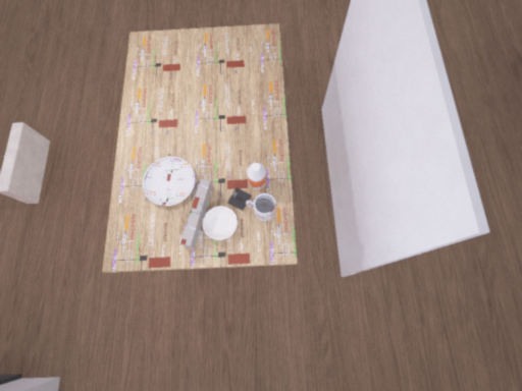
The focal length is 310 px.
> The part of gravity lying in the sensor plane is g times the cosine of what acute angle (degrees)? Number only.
72
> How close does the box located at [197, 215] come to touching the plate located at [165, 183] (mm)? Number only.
31
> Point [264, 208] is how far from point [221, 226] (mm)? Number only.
172
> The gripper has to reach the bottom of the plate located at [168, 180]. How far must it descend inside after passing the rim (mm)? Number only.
15
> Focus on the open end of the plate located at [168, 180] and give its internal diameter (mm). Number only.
195
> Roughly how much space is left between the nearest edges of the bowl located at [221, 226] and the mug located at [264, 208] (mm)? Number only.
55
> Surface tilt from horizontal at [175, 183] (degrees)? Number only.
0
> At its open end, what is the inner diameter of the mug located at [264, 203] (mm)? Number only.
67
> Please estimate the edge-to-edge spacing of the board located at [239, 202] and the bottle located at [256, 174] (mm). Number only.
29
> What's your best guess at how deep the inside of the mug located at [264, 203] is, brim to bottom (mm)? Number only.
94
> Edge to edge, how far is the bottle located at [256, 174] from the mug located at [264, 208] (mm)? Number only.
54
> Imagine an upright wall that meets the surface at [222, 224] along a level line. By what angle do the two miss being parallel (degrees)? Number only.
90
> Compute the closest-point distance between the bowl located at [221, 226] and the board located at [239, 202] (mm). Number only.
27
